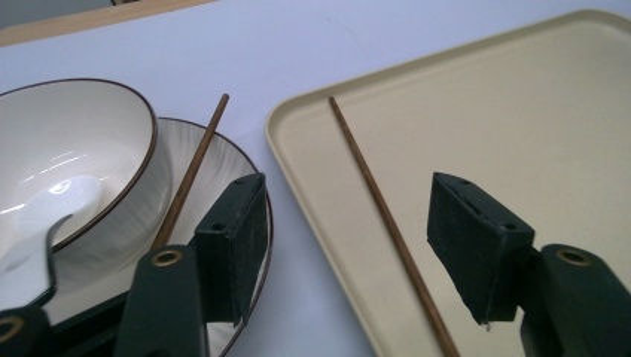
Estimate how far from the lens the point at column 165, row 325 is. (Unit: cm) Roughly is fine.
Answer: ~5 cm
depth of the point at column 383, row 246
(Unit: cm) Roughly is fine.
Answer: ~19 cm
Which is further into the scene, the point at column 90, row 206 or the point at column 204, row 116?
Answer: The point at column 204, row 116
What's the distance to the point at column 584, row 198 from the camera position in cm? Roughly is fine.
Answer: ~21 cm
If I drew a straight line from the point at column 383, row 246 to the point at column 584, row 198, how long would it be in cm? Roughly is fine.
Answer: ~14 cm
